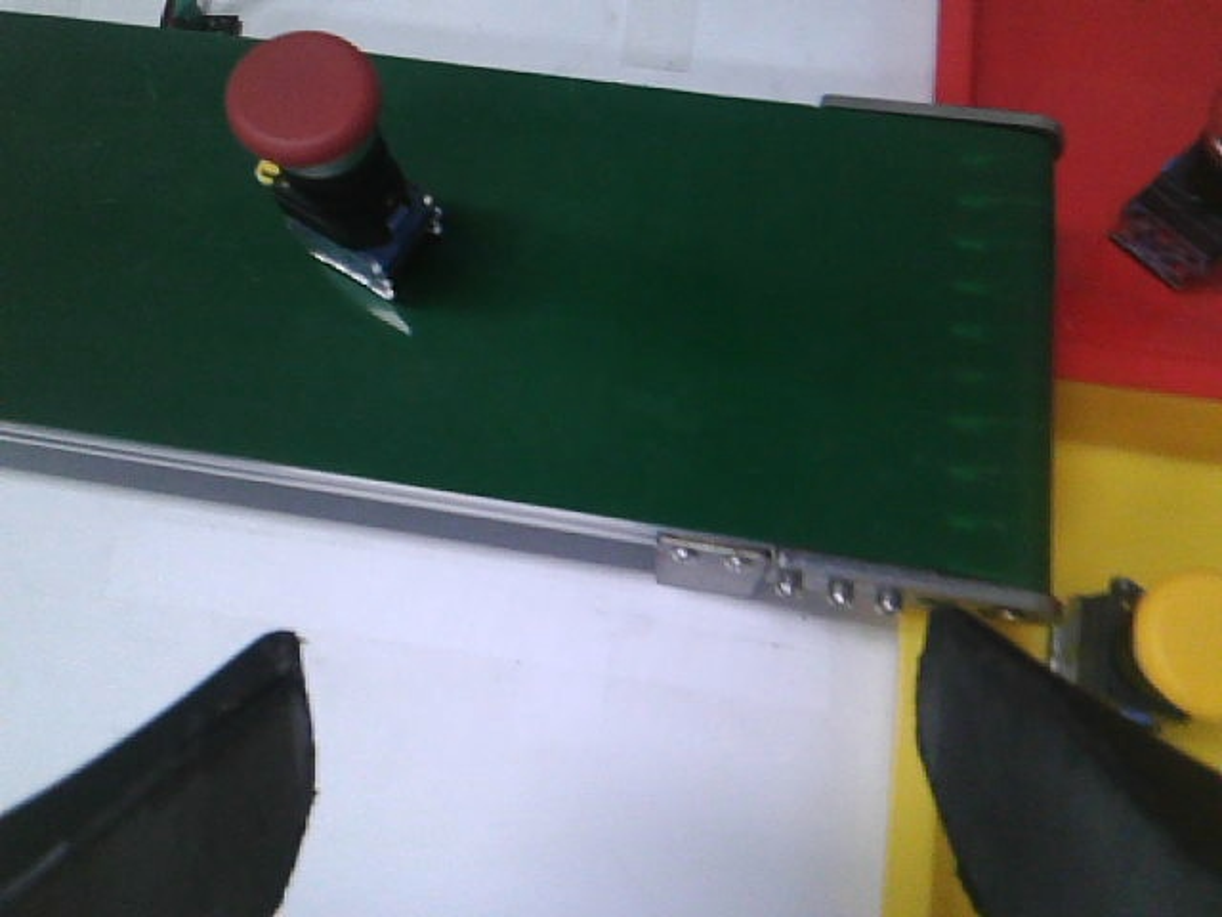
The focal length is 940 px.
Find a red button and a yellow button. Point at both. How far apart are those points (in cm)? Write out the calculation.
Red button: pixel (302, 96), depth ≈ 22.8 cm
Yellow button: pixel (1177, 621), depth ≈ 24.9 cm
Offset across the image ≈ 25.8 cm
Depth offset = 24.9 − 22.8 = 2.1 cm
Straight-line distance = √(offset across the image² + depth offset²) = √(25.8² + 2.1²) = 25.9 cm
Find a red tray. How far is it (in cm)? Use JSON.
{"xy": [1127, 71], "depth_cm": 39.7}
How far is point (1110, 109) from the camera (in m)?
0.39
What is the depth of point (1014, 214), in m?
0.30
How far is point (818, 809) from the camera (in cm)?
31.0
